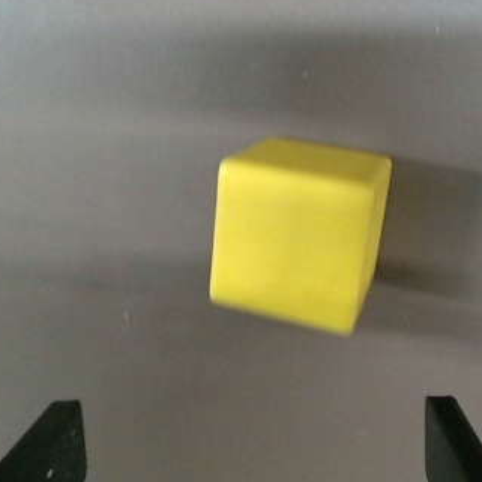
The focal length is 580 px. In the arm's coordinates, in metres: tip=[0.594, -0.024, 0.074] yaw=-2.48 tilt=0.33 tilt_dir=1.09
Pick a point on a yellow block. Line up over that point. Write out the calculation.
Yellow block: at (301, 206)
Going straight down, the gripper lands at: (324, 293)
Offset right in the image ≈ 0.004 m
Offset up in the image ≈ 0.050 m
Image right, in the arm's axes = (cos(yaw), sin(yaw)) = (cos(-2.48), sin(-2.48)) = (-0.789, -0.614)
Image up, in the arm's axes = (-sin(yaw), cos(yaw)) = (0.614, -0.789)
Move = offset right * image right + offset up * image up = 0.004 * (-0.789, -0.614) + 0.050 * (0.614, -0.789) = (0.028, -0.042) m
Target = tip + move = (0.594, -0.024) + (0.028, -0.042) = (0.622, -0.066) m
Length of the move = sqrt(0.028^2 + (-0.042)^2) = 0.050 m
Lined up already (within 0.02 m)? 0.050 >= 0.02, so no
